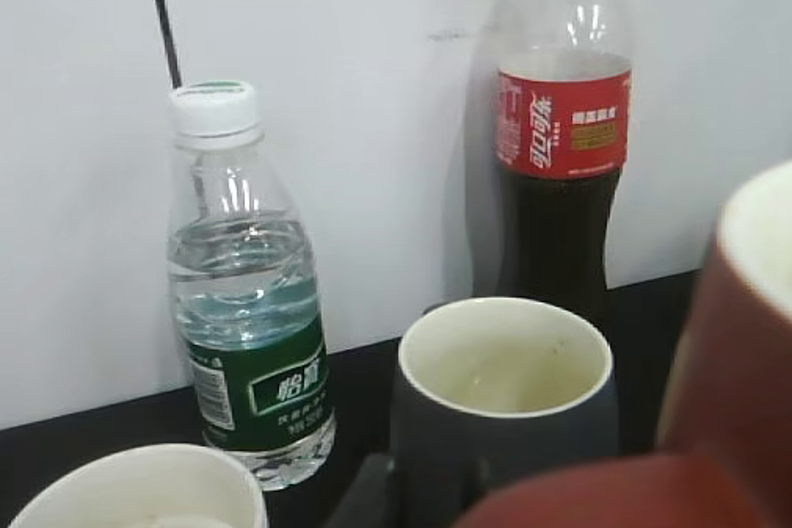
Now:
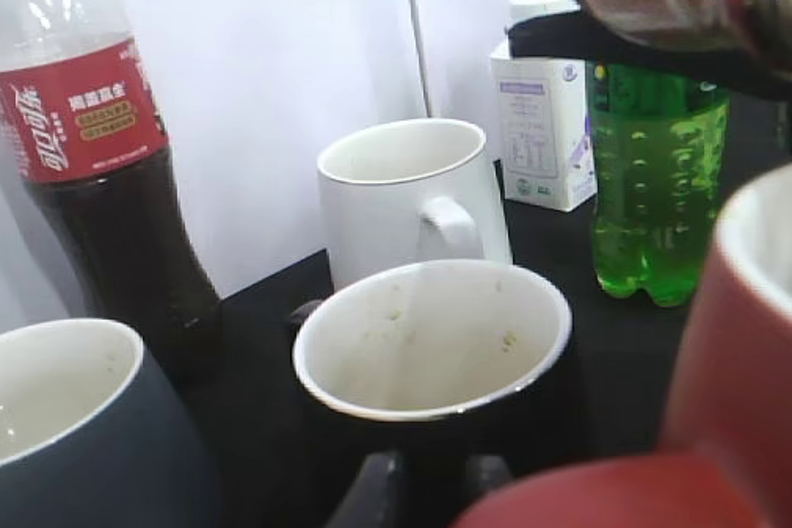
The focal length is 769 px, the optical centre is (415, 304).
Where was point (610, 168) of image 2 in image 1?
out of view
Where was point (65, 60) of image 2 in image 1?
[582, 80]
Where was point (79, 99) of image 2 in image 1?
[581, 115]
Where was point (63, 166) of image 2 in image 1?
[545, 166]
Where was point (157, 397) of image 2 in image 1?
[616, 397]
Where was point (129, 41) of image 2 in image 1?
[630, 70]
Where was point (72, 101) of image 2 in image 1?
[576, 115]
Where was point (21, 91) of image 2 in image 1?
[538, 99]
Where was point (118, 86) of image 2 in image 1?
[612, 110]
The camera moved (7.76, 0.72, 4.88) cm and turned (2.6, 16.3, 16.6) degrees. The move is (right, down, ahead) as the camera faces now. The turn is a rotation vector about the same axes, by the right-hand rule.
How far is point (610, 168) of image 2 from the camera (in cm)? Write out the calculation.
Match in image 1: out of view, so can't triangulate
Depth ≈ 33.5 cm
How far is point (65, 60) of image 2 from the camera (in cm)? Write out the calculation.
Match in image 1: (582, 80)
Lens distortion: small
Without the rotation = (582, 80) rotated by (-2.6, -16.3, -16.6) degrees = (299, 113)
Disparity in x = 299 − 65 = 234 px
Pixels from centre = 299 − 415 = -116 px
Depth = (focal length × move right − pixels from centre × move ahead) / disparity = (769 × 7.76 − (-116) × 4.88) / 234 = (5967.44 − (-566.08)) / 234 = 6533.52 / 234 = 27.9 cm
